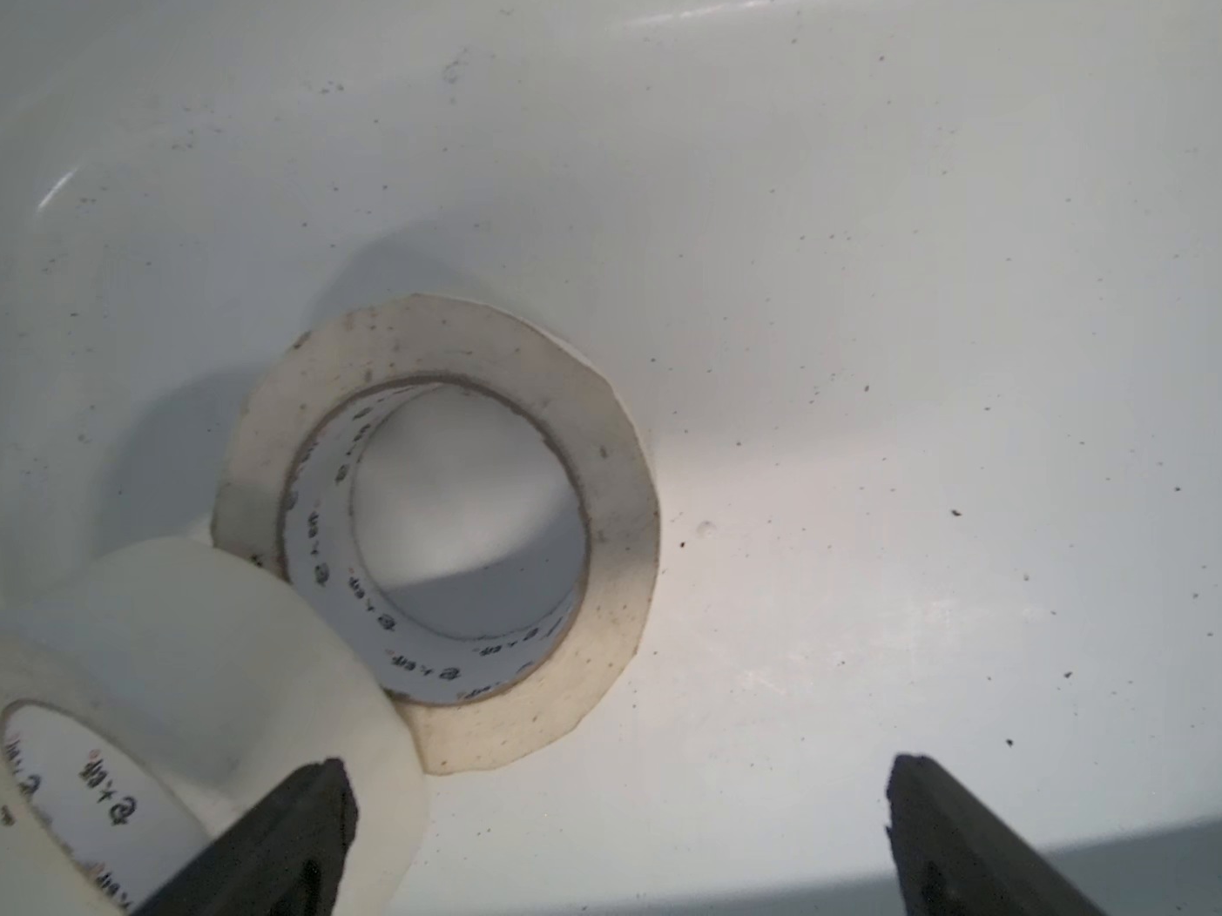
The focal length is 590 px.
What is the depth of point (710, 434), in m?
0.177
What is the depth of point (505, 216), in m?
0.171
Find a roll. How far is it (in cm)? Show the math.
Pixel: (489, 696)
Endpoints: (297, 340), (614, 681)
Size in pixels = √((614 − 297)² + (681 − 340)²) = 466 px
Actual size ≈ 11.1 cm
Distance = focal length × actual size ÷ size in pixels = 590 × 11.1 ÷ 466 = 14.1 cm
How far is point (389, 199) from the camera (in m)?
0.172
